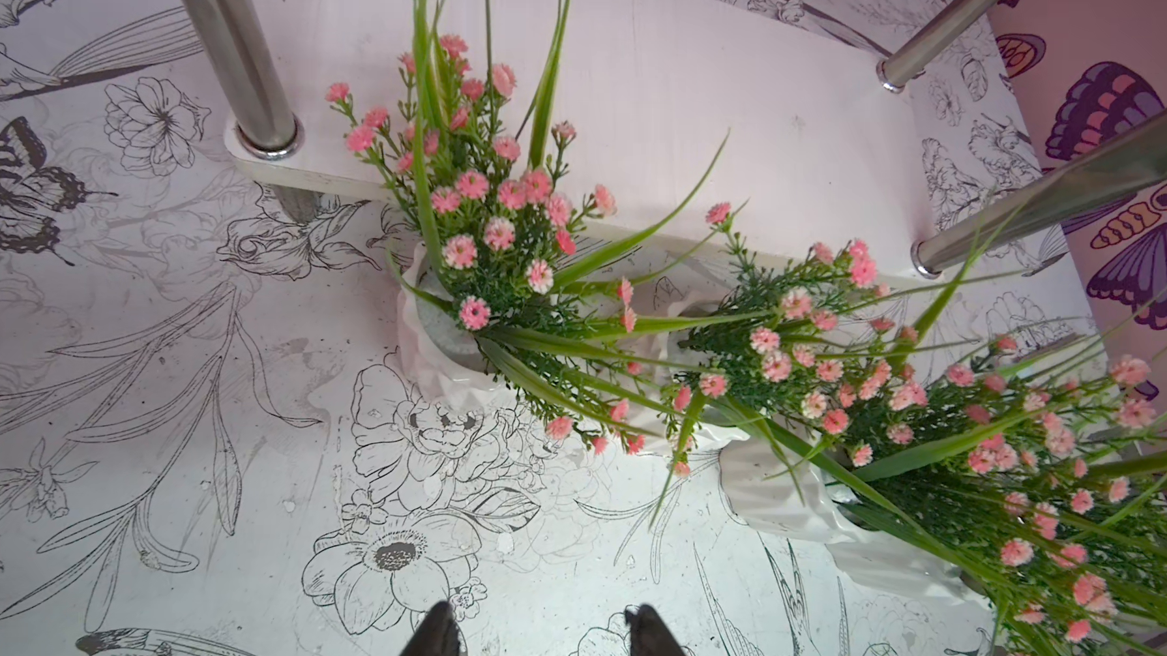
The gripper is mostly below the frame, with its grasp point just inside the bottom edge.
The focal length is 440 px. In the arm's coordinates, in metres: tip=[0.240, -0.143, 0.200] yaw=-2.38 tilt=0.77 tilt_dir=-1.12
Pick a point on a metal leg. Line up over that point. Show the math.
Metal leg: at (1048, 204)
Where the gripper would land: (459, 548)
Gap right in the image ≈ 0.337 m
Gap up in the image ≈ 0.193 m
Image right, in the arm's axes = (cos(yaw), sin(yaw)) = (cos(-2.38), sin(-2.38)) = (-0.724, -0.690)
Image up, in the arm's axes = (-sin(yaw), cos(yaw)) = (0.690, -0.724)
Move = gap right × image right + gap up × image up = 0.337 × (-0.724, -0.690) + 0.193 × (0.690, -0.724) = (-0.111, -0.372) m
New position = tip + move = (0.240, -0.143) + (-0.111, -0.372) = (0.129, -0.515) m
Length of the move = √((-0.111)² + (-0.372)²) = 0.388 m
Lined up to begin with (within 0.02 m)? 0.388 ≥ 0.02, so no
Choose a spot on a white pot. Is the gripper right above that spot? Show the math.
White pot: at (439, 353)
Where the gripper would land: (459, 548)
Gap right in the image ≈ -0.022 m
Gap up in the image ≈ 0.089 m
Image right, in the arm's axes = (cos(yaw), sin(yaw)) = (cos(-2.38), sin(-2.38)) = (-0.724, -0.690)
Image up, in the arm's axes = (-sin(yaw), cos(yaw)) = (0.690, -0.724)
Move = gap right × image right + gap up × image up = -0.022 × (-0.724, -0.690) + 0.089 × (0.690, -0.724) = (0.077, -0.049) m
New position = tip + move = (0.240, -0.143) + (0.077, -0.049) = (0.317, -0.192) m
Length of the move = √(0.077² + (-0.049)²) = 0.091 m
Lined up (within 0.02 m)? 0.091 ≥ 0.02, so no
